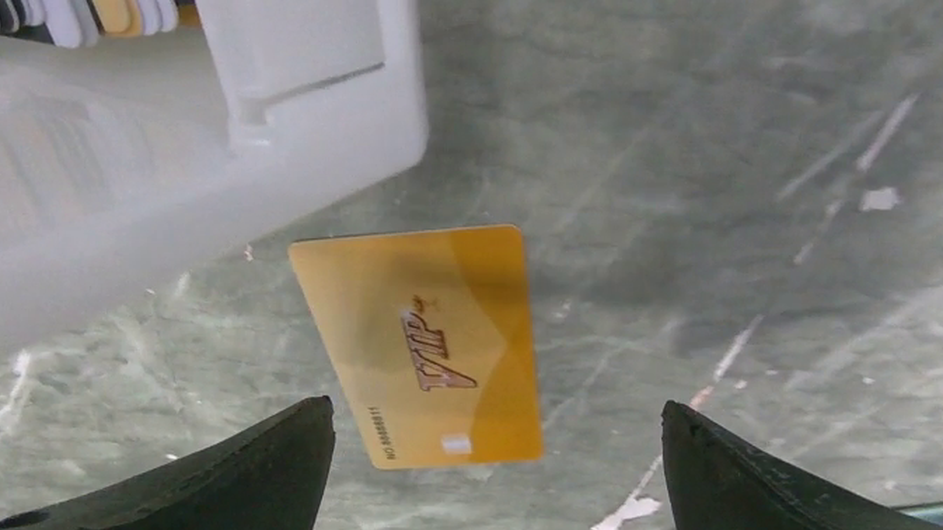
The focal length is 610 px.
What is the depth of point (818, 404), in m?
0.177
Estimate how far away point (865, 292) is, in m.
0.150
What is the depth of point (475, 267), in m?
0.143
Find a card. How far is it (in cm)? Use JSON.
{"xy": [415, 295], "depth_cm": 14.8}
